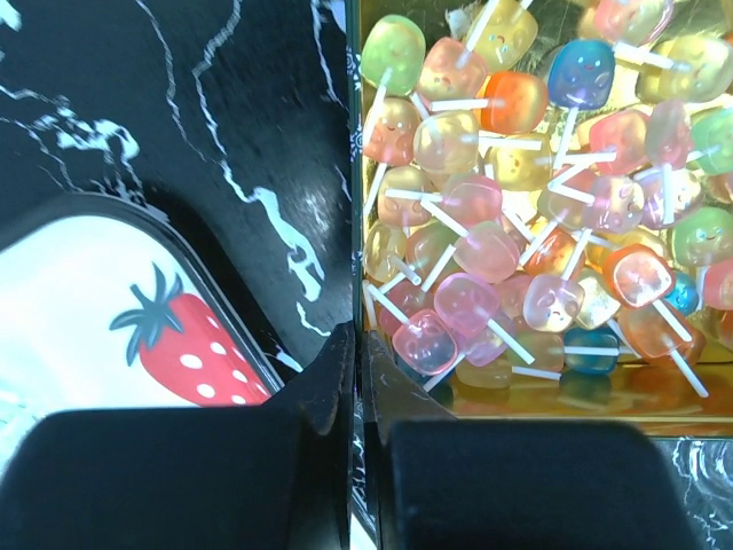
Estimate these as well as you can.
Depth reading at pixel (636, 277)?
0.16 m
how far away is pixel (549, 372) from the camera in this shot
0.18 m
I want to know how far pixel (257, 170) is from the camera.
0.18 m
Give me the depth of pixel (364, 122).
0.16 m
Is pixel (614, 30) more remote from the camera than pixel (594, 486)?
yes
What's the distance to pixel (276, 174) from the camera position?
0.18 m
